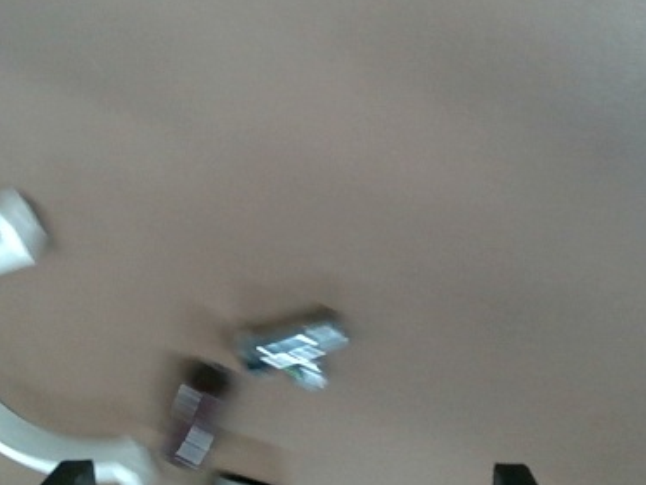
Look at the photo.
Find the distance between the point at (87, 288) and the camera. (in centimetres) Looks like 37.7 centimetres.
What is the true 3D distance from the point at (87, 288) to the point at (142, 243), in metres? My estimate is 0.045 metres.
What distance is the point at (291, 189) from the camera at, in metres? The point at (291, 189) sits about 0.347 metres away.
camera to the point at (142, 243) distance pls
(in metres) Approximately 0.363 metres.
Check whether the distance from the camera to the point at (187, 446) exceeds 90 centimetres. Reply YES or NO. NO
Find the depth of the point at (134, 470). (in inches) The depth is 16.4 inches.
